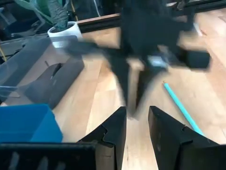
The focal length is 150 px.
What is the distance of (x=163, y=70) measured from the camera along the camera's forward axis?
0.194m

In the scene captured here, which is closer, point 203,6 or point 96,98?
point 96,98

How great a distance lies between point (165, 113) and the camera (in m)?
0.089

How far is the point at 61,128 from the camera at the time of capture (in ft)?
0.937

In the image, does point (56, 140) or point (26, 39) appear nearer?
point (56, 140)

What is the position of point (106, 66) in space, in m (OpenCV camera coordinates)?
(-0.016, -0.051, 0.408)

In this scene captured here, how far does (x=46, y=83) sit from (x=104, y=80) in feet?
0.418

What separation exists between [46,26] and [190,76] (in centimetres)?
295.4

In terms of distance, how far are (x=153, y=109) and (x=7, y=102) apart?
0.338 meters

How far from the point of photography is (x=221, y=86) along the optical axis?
0.266 metres

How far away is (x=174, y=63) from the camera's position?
0.674 feet

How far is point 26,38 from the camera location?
2984mm

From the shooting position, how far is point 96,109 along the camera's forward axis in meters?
0.301

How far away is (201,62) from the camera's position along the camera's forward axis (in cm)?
18.9

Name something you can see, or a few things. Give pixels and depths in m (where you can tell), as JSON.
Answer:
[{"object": "blue tray", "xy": [15, 125], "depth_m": 0.289}, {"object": "grey tray", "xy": [43, 77]}, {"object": "loose pencil", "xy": [182, 108], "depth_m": 0.250}]

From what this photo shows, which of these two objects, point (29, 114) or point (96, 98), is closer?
point (29, 114)

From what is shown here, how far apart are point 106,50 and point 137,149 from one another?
14.8 centimetres

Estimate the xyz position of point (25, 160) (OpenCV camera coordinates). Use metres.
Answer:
(-0.021, 0.018, 0.037)
